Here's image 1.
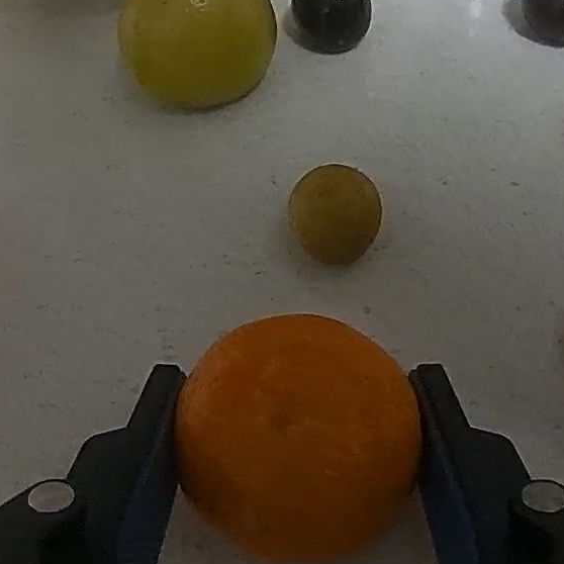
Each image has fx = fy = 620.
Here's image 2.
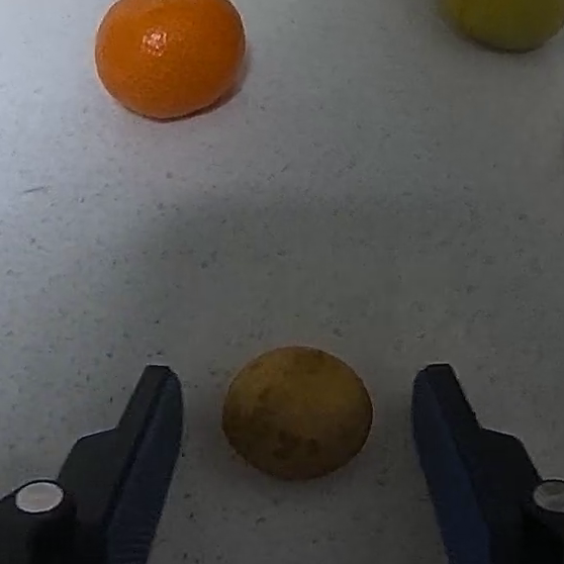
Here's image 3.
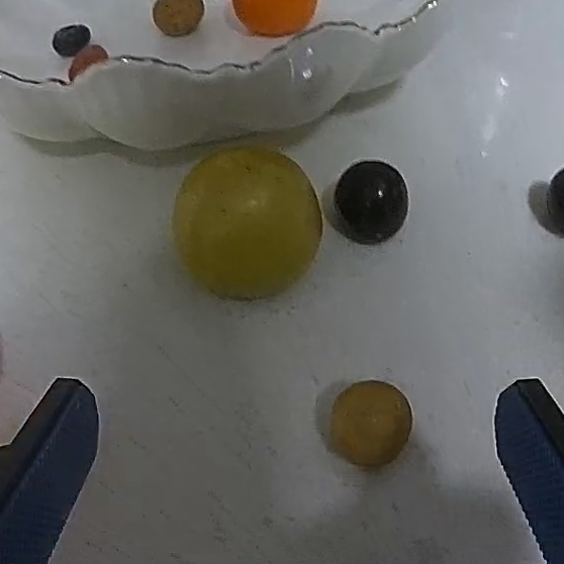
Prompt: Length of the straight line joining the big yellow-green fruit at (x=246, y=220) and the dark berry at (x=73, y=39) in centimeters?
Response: 18.4

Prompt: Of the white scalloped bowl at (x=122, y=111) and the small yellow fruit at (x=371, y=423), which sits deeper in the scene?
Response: white scalloped bowl

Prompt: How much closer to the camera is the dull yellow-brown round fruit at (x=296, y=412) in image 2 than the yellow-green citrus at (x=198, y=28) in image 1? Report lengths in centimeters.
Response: 5.7

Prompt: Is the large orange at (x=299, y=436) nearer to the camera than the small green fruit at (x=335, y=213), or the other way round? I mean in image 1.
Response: large orange

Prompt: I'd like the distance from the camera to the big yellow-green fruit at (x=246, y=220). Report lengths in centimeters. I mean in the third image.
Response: 18.4

